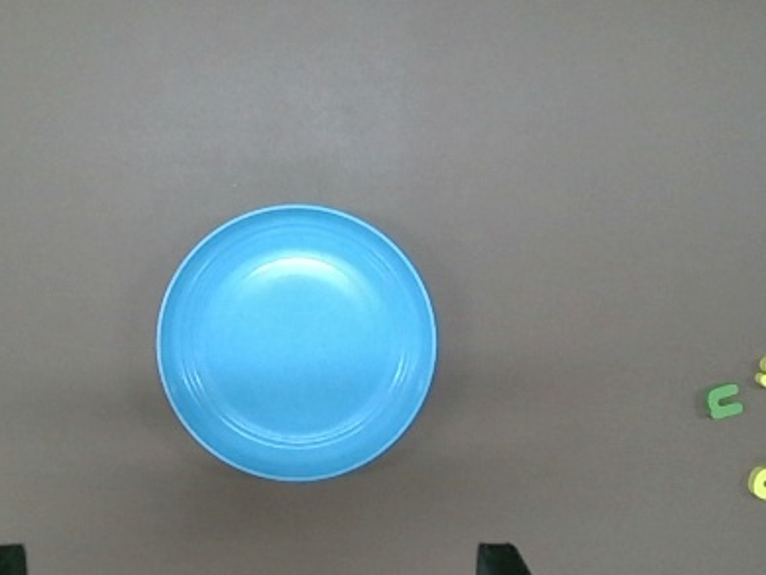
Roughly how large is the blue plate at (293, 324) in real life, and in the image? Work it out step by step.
True span ≈ 19.6 cm
Edges: (158, 343), (435, 343)
Apparent span = 435 - 158 = 277 px
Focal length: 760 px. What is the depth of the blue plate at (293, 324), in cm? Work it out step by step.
Distance from the camera = focal length · true span / apparent span = 760 · 19.6 / 277 = 53.8 cm
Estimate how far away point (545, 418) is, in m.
0.565
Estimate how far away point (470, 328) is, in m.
0.561
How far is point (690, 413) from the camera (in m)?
0.565
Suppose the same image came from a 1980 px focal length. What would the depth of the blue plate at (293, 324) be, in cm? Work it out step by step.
Distance from the camera = focal length · true span / apparent span = 1980 · 19.6 / 277 = 140.1 cm
